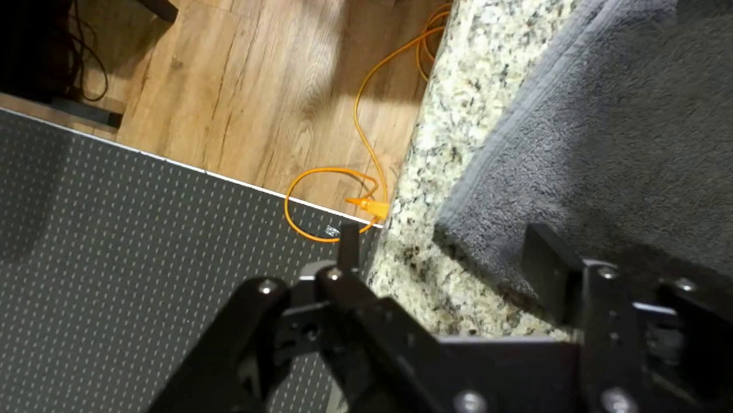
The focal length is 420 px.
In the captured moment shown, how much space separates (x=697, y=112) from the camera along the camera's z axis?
10.03 inches

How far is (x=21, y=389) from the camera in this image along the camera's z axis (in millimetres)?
1198

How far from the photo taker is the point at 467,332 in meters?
0.293

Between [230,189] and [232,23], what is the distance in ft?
1.463

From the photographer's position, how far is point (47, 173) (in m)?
1.162

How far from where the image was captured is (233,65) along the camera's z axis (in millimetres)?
1138

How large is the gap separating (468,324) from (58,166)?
1284 millimetres

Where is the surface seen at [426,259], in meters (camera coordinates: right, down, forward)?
(0.040, 0.036, 0.292)

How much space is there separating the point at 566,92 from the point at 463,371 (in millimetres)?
246

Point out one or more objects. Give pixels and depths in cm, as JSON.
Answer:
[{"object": "grey towel", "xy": [607, 148], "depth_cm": 26.3}, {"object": "speckled stone counter", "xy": [440, 166], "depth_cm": 28.8}]

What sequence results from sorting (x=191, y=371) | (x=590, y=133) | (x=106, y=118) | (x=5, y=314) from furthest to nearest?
(x=5, y=314), (x=106, y=118), (x=590, y=133), (x=191, y=371)

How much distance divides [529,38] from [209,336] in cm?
27.7

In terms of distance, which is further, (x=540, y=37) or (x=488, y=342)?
(x=540, y=37)

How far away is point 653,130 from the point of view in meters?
0.259

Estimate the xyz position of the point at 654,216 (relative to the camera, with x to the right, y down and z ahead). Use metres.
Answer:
(0.178, 0.006, 0.261)

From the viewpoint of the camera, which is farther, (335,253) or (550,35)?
(335,253)

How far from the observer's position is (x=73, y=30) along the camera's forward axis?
114.7 centimetres

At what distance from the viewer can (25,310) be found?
118.5 cm
